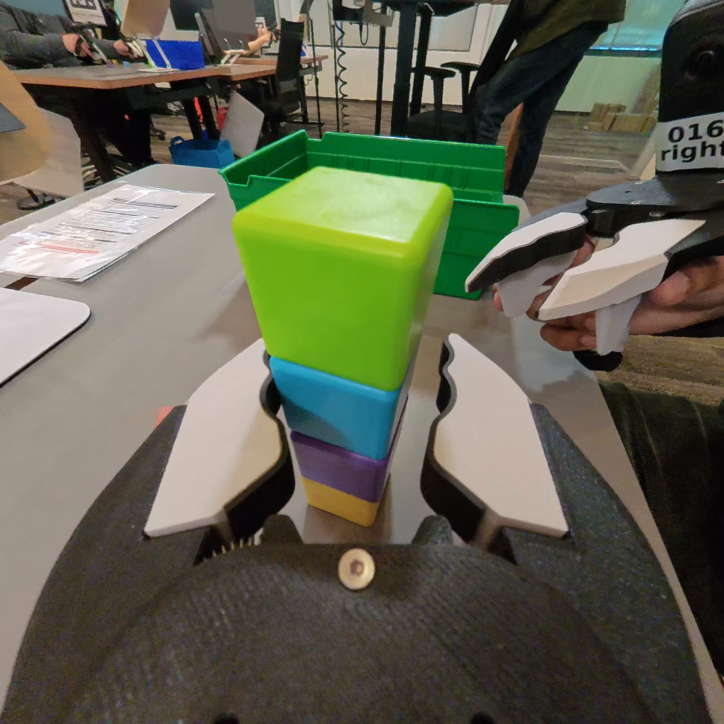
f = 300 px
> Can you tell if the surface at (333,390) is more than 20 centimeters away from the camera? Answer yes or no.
no
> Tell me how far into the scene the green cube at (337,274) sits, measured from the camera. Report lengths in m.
0.063 meters or so.
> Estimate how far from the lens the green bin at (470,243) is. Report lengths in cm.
Maybe 28.0 centimeters.
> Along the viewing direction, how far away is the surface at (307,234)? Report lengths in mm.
The surface at (307,234) sits about 60 millimeters away.
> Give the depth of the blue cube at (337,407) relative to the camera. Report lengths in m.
Roughly 0.096 meters from the viewpoint.
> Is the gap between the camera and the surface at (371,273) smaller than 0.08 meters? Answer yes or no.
yes
